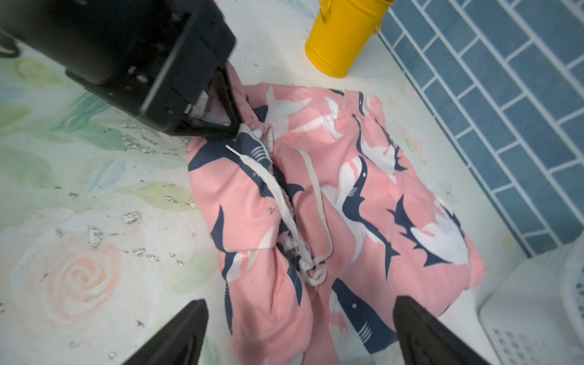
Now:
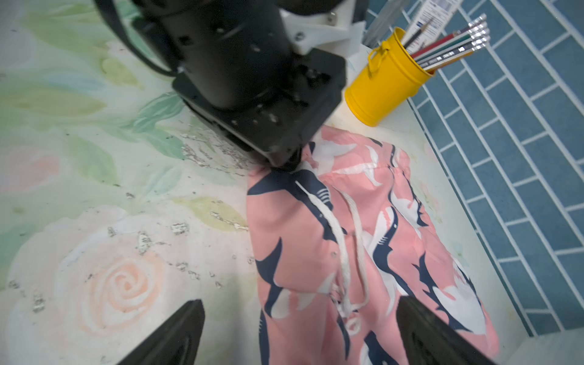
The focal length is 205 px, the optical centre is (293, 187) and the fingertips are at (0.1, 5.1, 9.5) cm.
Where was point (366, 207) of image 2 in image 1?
[325, 161]
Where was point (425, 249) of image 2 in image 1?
[402, 193]
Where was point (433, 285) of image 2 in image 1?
[411, 226]
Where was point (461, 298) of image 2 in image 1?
[441, 233]
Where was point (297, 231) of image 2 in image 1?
[234, 195]
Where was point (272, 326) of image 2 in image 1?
[231, 290]
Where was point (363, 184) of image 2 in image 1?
[323, 138]
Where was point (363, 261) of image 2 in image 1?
[323, 213]
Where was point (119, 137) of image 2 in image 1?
[52, 140]
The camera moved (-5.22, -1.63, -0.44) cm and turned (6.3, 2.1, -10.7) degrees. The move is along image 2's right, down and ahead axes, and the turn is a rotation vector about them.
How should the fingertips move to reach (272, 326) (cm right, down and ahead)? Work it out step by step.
Same point in image 1: (231, 290)
Lens distortion: small
Without the rotation = (231, 290) rotated by (-6.3, -2.1, 10.7) degrees = (197, 306)
Parallax in x = 197 - 272 = -75 px
Pixels from centre = 197 - 293 = -96 px
Depth = (focal length × move right - pixels from centre × move ahead) / parallax = (205 × (-5.22) - (-96) × (-0.44)) / (-75) = (-1070.1 - 42.24) / (-75) = -1112.34 / (-75) = 14.8 cm
Right of the camera ≈ -1.5 cm
Down from the camera ≈ 9.4 cm
From the fingertips = (right, down, depth) - fingertips = (-1.5, 9.4, 14.8) - (0.1, 5.1, 9.5) = (-1.6, 4.3, 5.3) cm
If I closed now, would that point be between the fingertips? no
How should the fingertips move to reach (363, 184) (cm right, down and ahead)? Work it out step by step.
Same point in image 1: (323, 138)
Lens distortion: small
Without the rotation = (323, 138) rotated by (-6.3, -2.1, 10.7) degrees = (321, 167)
Parallax in x = 321 - 363 = -42 px
Pixels from centre = 321 - 293 = 28 px
Depth = (focal length × move right - pixels from centre × move ahead) / parallax = (205 × (-5.22) - 28 × (-0.44)) / (-42) = (-1070.1 - (-12.32)) / (-42) = -1057.78 / (-42) = 25.2 cm
Right of the camera = (x - centre x) × depth / focal length = (363 - 293) × 25.2 / 205 = 8.6 cm
Down from the camera = (y - centre y) × depth / focal length = (184 - 187) × 25.2 / 205 = -0.4 cm
From the fingertips = (right, down, depth) - fingertips = (8.6, -0.4, 25.2) - (0.1, 5.1, 9.5) = (8.5, -5.5, 15.7) cm
If I closed now, would that point be between the fingertips? no
